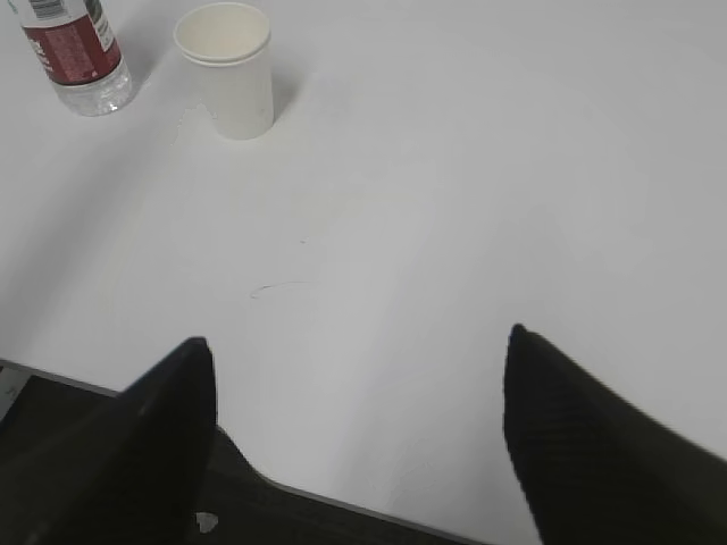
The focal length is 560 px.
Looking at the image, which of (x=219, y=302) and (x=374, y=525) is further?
(x=219, y=302)

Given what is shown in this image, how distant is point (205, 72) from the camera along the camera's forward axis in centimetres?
41.3

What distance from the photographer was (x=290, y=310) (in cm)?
38.4

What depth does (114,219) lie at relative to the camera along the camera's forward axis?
0.429m

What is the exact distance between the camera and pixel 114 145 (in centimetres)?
47.6

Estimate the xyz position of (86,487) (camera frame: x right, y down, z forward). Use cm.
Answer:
(-3.3, 2.8, 6.7)

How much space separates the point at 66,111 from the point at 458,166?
0.350 meters

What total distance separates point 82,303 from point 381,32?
388mm

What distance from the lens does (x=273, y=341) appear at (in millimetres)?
371

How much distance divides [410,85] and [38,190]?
13.06 inches

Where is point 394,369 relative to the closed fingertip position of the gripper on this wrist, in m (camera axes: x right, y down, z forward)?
(0.020, 0.051, 0.239)

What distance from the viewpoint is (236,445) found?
13.07 inches

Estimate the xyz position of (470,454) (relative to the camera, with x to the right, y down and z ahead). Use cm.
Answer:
(6.2, 11.9, 32.9)

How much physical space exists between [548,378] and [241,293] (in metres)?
0.316

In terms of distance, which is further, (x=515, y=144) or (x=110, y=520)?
(x=515, y=144)

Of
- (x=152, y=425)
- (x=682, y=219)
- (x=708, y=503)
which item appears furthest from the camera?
(x=682, y=219)

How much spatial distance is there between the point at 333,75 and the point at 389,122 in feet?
0.274

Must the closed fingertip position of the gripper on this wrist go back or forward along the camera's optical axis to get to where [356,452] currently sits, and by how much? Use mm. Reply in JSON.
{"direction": "forward", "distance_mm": 208}

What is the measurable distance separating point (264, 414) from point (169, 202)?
0.193 metres

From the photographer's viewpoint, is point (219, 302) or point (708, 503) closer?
point (708, 503)

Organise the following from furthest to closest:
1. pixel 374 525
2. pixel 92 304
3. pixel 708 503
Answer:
1. pixel 92 304
2. pixel 374 525
3. pixel 708 503

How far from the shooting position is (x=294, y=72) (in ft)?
1.764

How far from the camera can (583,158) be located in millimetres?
473

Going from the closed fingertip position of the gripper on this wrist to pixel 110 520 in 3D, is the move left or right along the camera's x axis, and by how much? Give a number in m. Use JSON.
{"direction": "left", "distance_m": 0.031}

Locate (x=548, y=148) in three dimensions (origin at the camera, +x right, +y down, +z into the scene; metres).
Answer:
(0.156, -0.089, 0.480)

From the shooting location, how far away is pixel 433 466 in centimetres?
32.5

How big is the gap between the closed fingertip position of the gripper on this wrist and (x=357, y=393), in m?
0.238
